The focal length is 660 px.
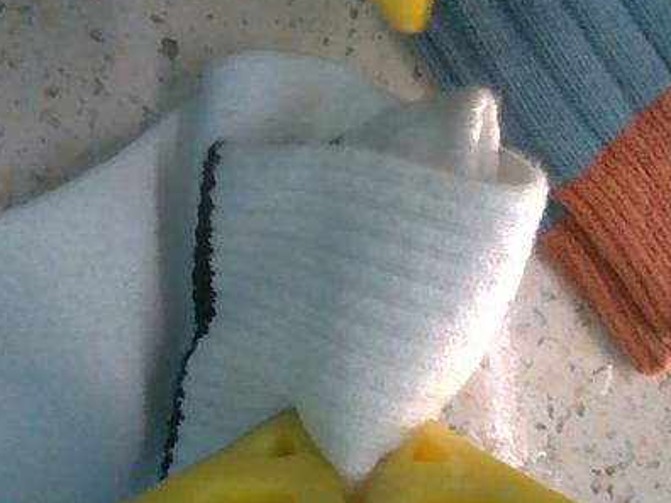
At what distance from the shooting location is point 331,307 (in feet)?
0.263

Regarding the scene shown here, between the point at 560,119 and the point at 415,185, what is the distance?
59 millimetres

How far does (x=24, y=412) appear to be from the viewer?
10.7cm

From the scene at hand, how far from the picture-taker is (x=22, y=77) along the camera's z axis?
0.110 m

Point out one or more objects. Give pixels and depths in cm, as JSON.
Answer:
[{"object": "white sock", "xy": [363, 271], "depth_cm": 7.8}]

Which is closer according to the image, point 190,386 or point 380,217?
point 380,217

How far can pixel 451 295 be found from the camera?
7.5 centimetres

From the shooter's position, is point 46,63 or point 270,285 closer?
point 270,285

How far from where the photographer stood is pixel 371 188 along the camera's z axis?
0.258 feet

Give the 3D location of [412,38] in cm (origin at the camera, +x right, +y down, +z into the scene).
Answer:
(1.5, -4.0, 12.3)

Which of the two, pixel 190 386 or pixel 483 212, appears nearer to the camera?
pixel 483 212

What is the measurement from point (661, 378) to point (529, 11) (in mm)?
84

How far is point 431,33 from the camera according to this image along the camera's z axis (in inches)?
4.66

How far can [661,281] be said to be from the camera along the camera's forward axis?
127mm

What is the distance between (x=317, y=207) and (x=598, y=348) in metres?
0.084

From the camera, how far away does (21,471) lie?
4.23 inches

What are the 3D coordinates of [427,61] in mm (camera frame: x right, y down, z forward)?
(18, -36, 124)

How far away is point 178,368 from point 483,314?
2.24 inches
